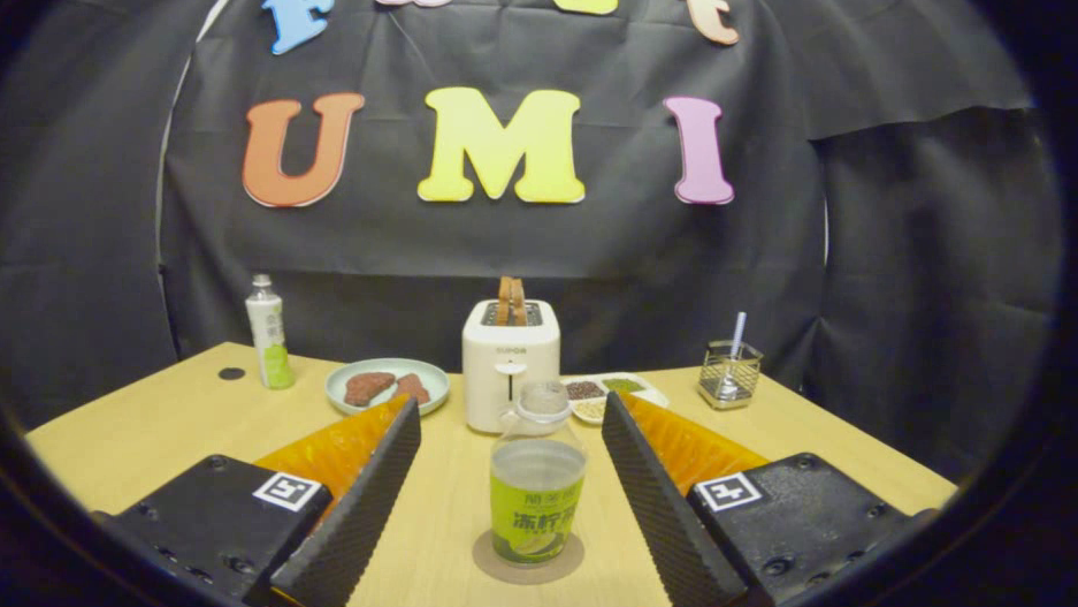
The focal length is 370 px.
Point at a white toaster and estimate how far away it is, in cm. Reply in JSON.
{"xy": [511, 351], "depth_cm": 41.6}
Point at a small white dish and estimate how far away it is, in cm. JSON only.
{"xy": [377, 365], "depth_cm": 60.1}
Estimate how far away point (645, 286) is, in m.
0.756
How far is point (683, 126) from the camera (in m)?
0.769
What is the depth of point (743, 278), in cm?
77.3
